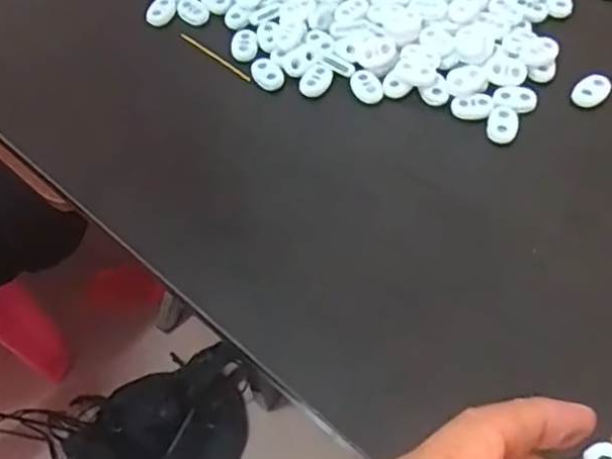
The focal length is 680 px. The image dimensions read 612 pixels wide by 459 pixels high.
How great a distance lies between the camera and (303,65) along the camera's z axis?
388 millimetres

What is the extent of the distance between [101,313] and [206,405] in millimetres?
229

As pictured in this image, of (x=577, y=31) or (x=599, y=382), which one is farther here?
(x=577, y=31)

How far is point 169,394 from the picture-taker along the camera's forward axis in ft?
3.410

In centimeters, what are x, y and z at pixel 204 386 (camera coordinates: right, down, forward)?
(-15.3, 23.7, 102.8)

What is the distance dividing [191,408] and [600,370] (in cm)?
79.1

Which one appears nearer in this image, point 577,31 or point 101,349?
point 577,31

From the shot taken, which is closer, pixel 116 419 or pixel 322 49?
pixel 322 49

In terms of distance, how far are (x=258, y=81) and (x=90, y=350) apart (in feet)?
2.719

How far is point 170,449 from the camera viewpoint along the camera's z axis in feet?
3.286

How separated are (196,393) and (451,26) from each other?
2.551 ft

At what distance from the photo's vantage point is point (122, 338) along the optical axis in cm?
110.3

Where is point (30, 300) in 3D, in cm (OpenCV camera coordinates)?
(-40.5, 10.5, 99.7)

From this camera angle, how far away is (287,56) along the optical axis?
0.392 metres

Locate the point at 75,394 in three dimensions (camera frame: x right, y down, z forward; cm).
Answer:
(-38.3, 27.4, 112.6)

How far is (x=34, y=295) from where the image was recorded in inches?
39.20

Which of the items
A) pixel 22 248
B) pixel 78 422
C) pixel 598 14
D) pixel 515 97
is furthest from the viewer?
pixel 78 422

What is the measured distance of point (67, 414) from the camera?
103.1cm

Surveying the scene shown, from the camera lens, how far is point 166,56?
403mm

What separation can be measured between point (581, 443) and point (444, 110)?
0.642 feet

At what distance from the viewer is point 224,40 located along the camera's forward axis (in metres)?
0.405

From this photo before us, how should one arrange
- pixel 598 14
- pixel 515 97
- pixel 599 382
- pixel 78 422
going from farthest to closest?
pixel 78 422 → pixel 598 14 → pixel 515 97 → pixel 599 382

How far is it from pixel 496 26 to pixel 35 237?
2.435ft
